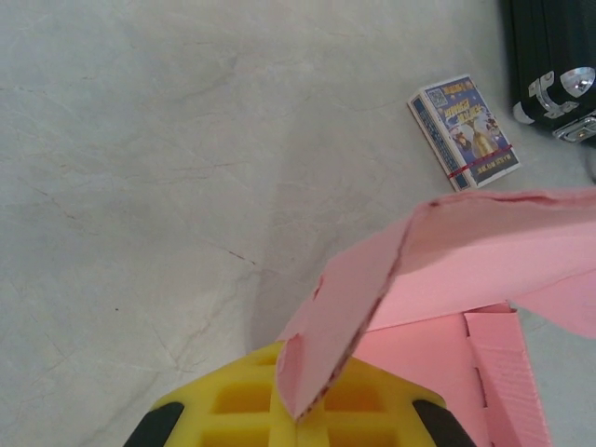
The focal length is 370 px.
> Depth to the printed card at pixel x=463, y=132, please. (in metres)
0.279 metres or so.
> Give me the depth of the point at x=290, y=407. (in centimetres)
About 6.2 centimetres from the camera.
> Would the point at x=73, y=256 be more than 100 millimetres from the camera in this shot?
yep
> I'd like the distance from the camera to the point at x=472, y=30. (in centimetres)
About 34.7 centimetres from the camera.
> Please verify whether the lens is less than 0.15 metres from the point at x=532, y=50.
nope
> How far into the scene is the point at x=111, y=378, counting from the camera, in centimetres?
Estimated at 18.1 centimetres.
